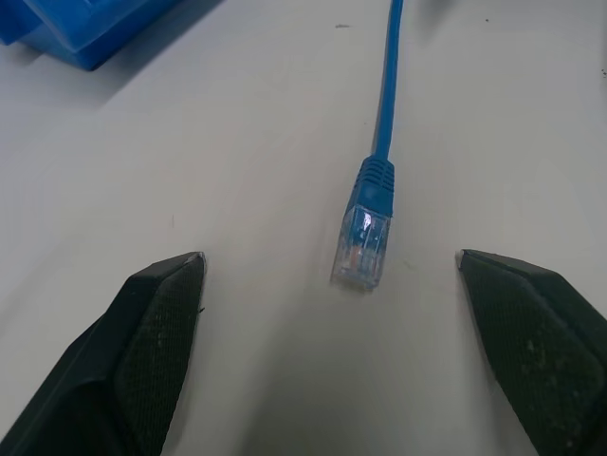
Prompt: Does the surface at (147, 375) or the surface at (319, 282) sit farther from the camera?
Response: the surface at (319, 282)

Prompt: How far back from the lens is the surface at (554, 410)? No need to be exact. Say it as you would aloud.
Response: six centimetres

Prompt: depth check: the surface at (285, 334) vs the surface at (570, 294), which is farther
Response: the surface at (285, 334)

